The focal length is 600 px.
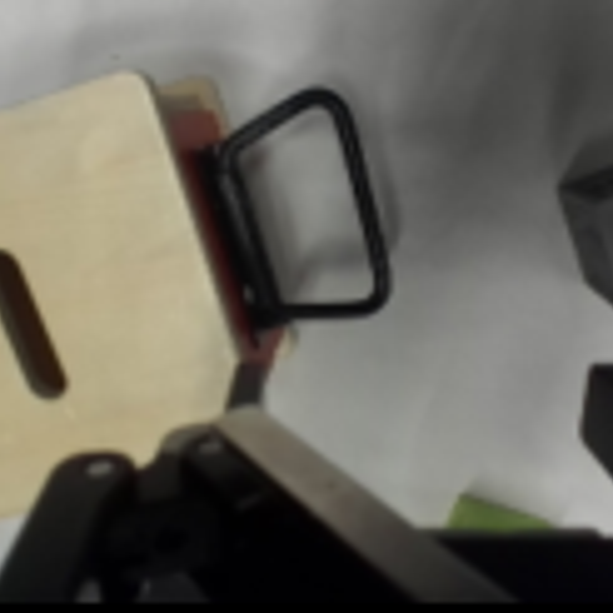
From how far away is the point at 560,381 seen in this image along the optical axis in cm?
33.2

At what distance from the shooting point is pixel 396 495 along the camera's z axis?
359mm

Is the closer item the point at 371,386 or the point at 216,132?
the point at 216,132

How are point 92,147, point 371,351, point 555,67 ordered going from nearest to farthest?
point 92,147, point 555,67, point 371,351

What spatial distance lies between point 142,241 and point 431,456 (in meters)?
0.22

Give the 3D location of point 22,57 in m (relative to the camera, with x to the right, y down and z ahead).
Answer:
(-0.145, -0.127, 0.304)

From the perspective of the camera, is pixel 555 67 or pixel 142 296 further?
pixel 555 67

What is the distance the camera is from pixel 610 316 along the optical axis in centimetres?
32.0

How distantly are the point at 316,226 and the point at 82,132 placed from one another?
13.7cm

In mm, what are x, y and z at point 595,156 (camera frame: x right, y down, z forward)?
(144, -75, 299)

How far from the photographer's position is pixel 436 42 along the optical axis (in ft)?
0.95

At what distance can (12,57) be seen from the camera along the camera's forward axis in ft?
1.00

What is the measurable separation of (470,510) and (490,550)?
0.28 metres

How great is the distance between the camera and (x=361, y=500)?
86 mm

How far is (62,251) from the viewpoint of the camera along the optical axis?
22.4 centimetres

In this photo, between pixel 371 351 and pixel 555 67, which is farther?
pixel 371 351

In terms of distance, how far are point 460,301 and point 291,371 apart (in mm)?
101

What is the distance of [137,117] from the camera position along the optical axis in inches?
8.20

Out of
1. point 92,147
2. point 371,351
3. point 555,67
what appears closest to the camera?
point 92,147

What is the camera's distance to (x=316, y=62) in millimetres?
295

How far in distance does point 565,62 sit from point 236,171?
16.8 cm

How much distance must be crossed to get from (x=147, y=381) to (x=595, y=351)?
9.30 inches

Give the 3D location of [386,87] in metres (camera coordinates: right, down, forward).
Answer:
(0.039, -0.109, 0.296)
